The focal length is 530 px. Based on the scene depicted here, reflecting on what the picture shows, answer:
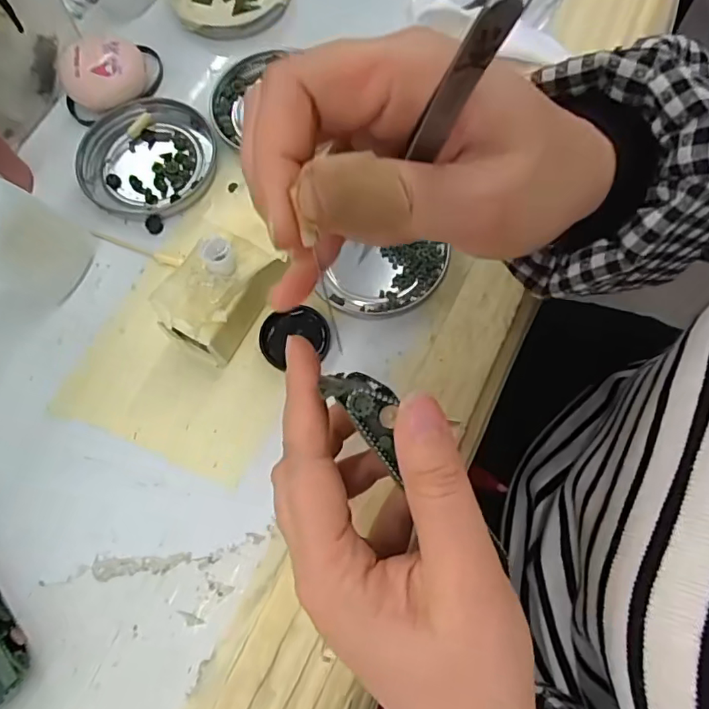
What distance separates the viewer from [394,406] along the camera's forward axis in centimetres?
17.3

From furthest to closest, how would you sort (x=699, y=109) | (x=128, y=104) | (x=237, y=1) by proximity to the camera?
(x=237, y=1)
(x=128, y=104)
(x=699, y=109)

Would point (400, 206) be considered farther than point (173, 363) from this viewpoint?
No

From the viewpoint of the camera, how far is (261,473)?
0.845 ft

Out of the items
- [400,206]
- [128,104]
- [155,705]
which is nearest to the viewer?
[400,206]

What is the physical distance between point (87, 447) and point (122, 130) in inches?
7.54

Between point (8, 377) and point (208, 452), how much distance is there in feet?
0.38

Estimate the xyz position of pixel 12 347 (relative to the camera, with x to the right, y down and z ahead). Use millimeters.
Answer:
(-183, -4, 283)

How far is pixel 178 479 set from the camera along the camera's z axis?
25.6 centimetres

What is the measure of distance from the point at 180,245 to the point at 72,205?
6.8 centimetres

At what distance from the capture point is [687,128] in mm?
177

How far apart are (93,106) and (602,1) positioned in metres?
0.34

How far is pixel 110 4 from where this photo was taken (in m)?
0.35

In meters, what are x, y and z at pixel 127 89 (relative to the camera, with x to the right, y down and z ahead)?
(-0.135, -0.157, 0.319)

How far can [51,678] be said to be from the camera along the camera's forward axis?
23.0 centimetres

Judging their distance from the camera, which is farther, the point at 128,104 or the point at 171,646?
the point at 128,104

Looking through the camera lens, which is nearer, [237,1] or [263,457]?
[263,457]

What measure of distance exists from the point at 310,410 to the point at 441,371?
113 mm

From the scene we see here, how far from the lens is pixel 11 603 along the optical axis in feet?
0.78

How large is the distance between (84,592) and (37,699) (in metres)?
0.05

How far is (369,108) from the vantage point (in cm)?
14.7

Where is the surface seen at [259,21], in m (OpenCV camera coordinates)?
(-0.060, -0.213, 0.345)

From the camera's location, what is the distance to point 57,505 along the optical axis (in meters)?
0.25
